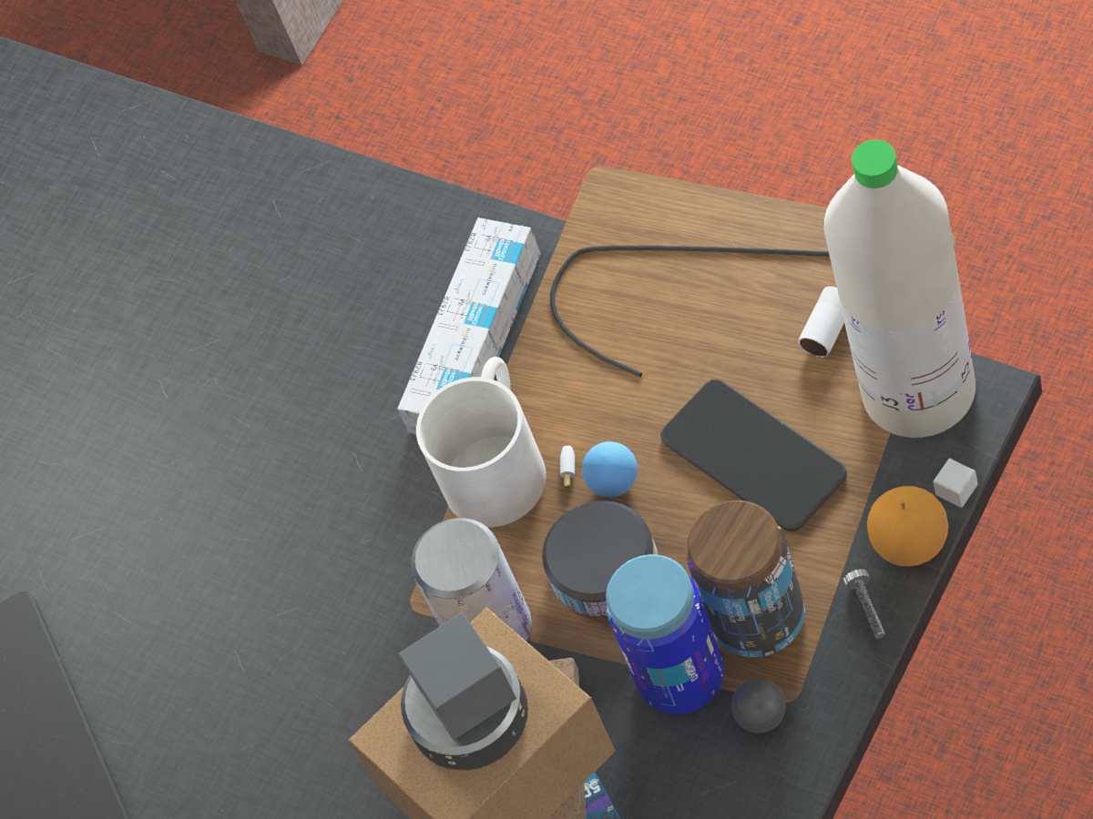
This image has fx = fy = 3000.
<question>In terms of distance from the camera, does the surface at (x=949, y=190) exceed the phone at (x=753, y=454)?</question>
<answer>yes</answer>
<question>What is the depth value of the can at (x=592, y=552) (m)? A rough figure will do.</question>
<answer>2.3 m</answer>
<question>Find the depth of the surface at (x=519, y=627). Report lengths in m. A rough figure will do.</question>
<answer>2.2 m</answer>
